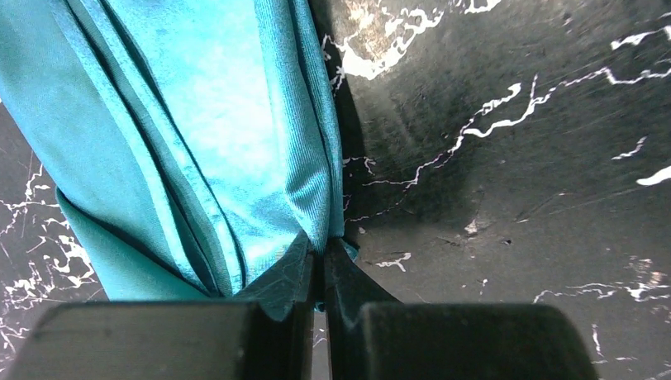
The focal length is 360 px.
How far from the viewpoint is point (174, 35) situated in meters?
0.134

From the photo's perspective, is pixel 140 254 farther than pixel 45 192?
No

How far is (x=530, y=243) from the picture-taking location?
0.133 meters

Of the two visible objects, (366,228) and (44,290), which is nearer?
(366,228)

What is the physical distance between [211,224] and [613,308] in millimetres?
165

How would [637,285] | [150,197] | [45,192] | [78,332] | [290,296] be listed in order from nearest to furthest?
[78,332], [290,296], [637,285], [150,197], [45,192]

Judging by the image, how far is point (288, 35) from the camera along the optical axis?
0.119 m

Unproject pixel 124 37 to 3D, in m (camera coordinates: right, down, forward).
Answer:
(-0.084, -0.061, 0.139)

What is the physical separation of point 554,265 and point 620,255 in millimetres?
20

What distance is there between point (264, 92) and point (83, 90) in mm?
85

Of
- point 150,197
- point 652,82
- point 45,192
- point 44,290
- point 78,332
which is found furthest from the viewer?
point 44,290

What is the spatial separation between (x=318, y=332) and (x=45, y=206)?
0.179 metres

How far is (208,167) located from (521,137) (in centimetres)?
12.2

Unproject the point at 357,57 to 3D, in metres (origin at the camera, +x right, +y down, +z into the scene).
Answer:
(0.007, -0.045, 0.123)

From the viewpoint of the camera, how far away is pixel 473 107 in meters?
0.119

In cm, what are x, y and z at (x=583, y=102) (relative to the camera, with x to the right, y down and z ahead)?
(7.6, -2.7, 11.0)

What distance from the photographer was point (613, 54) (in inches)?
4.07

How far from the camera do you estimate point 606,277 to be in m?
0.130

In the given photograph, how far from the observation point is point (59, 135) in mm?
163

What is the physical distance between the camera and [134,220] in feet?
0.561

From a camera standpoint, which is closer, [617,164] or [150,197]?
[617,164]

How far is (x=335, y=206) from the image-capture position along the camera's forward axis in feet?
0.440
